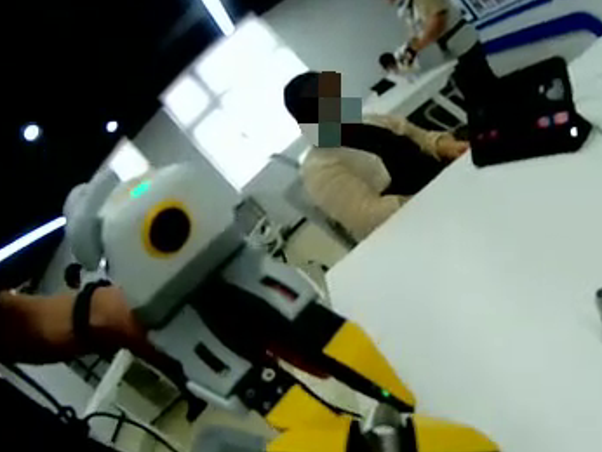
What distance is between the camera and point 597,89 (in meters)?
0.465

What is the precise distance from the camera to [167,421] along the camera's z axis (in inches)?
129.28

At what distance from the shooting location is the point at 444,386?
30.2cm

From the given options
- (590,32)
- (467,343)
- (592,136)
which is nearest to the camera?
(467,343)

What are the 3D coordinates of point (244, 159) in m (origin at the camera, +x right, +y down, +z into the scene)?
(-0.733, -0.839, 4.549)

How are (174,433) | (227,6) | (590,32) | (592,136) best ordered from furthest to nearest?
(227,6) → (174,433) → (590,32) → (592,136)

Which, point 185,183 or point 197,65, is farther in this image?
point 197,65

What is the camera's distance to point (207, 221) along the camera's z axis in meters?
0.183

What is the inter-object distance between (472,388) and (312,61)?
4.536 m

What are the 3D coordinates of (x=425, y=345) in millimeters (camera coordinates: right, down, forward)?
(133, 131, 368)

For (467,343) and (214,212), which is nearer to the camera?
(214,212)

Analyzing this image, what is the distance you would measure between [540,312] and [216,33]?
482.3 centimetres

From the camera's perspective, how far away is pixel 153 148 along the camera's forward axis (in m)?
4.494

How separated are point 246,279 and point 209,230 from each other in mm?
32

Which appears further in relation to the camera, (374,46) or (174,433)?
(374,46)

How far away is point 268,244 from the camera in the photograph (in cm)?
277.0

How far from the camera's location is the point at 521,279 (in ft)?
1.070

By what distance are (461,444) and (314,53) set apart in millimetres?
4699

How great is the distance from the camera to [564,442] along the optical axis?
0.553ft

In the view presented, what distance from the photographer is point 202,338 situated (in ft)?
0.567

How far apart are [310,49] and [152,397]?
4.467 meters

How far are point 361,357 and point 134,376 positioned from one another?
4.247 metres

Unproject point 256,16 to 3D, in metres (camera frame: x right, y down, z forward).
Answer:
(-0.692, -2.639, 4.098)
